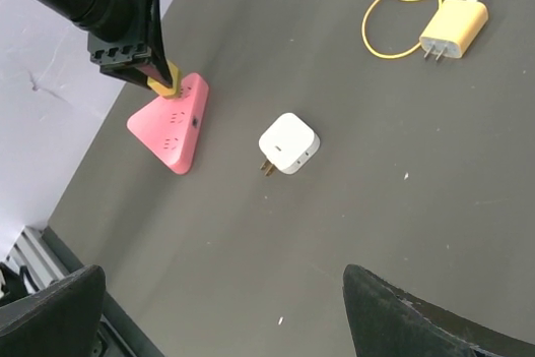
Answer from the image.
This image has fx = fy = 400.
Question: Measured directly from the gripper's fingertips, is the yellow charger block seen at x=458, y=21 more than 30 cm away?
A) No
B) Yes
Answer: B) Yes

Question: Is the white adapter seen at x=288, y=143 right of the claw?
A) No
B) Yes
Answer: B) Yes

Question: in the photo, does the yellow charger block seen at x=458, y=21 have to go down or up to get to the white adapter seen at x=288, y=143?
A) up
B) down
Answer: B) down

